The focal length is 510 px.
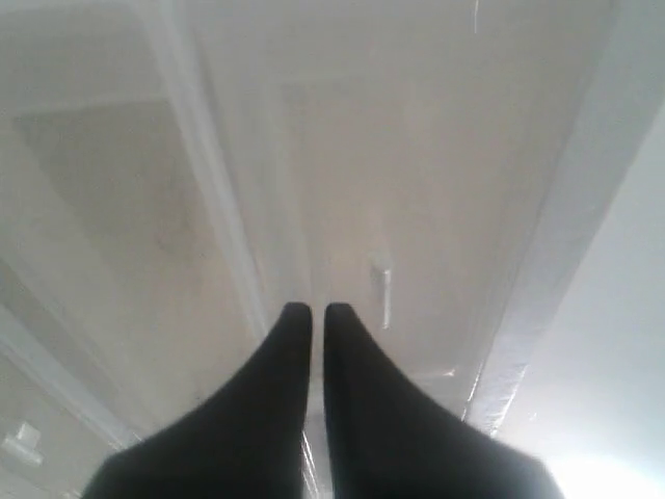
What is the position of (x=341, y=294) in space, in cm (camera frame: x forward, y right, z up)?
(17.9, 0.4, -2.4)

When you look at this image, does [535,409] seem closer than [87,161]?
No

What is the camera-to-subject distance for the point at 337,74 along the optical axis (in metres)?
0.114

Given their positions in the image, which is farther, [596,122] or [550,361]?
[550,361]

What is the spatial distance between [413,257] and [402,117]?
53 millimetres

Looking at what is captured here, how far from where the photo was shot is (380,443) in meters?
0.063

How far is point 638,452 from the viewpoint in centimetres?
100.8

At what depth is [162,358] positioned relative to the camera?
20.0cm

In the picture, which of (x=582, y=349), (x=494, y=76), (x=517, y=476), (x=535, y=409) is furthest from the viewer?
(x=535, y=409)

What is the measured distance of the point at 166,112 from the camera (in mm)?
122

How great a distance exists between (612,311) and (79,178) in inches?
25.61

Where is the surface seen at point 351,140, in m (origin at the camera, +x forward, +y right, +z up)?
(0.128, 0.005, 0.021)

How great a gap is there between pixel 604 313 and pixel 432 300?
0.555 m

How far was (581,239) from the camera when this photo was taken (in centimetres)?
14.3

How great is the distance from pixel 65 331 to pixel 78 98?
0.309 ft

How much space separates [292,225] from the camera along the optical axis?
0.152 meters

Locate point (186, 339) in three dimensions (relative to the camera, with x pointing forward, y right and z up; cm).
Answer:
(19.2, -5.4, -4.2)

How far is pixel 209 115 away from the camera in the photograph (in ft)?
0.397

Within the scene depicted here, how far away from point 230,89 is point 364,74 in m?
0.031

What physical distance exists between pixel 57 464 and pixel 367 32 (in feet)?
0.843

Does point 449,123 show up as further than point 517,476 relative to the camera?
Yes

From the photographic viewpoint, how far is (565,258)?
147mm

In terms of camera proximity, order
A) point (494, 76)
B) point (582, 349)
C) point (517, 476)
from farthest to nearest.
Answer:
point (582, 349) → point (494, 76) → point (517, 476)
